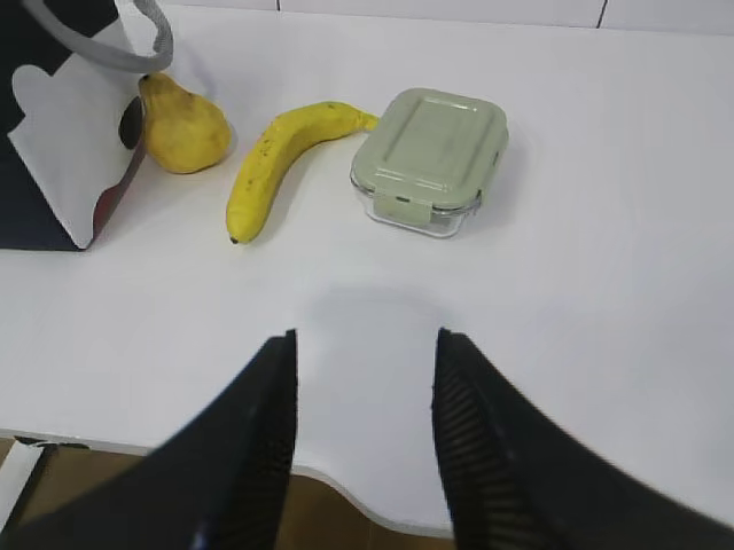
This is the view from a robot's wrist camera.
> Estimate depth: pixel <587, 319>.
40.7 cm.
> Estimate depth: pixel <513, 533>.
6.7 cm.
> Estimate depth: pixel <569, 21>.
68.1 cm.
